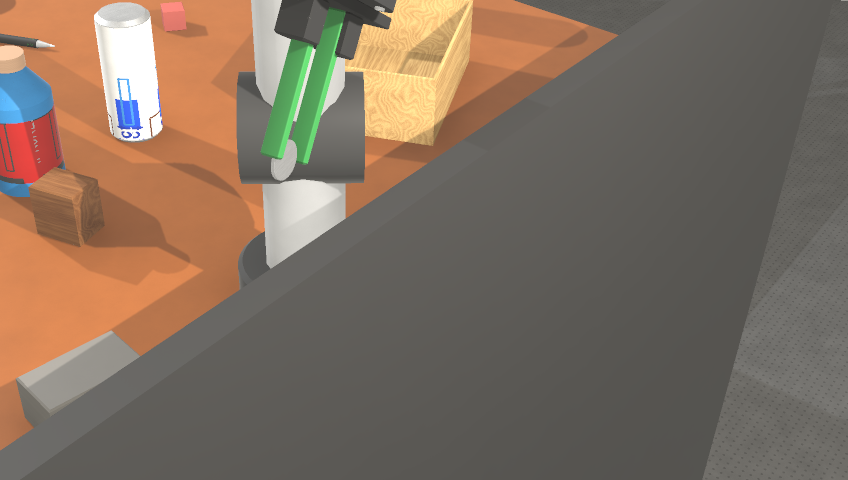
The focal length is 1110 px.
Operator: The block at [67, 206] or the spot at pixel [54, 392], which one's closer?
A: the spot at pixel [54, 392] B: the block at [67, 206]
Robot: A
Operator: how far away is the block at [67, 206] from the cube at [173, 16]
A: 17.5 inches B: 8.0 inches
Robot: A
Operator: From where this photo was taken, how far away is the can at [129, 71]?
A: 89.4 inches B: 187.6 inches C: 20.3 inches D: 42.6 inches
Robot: D
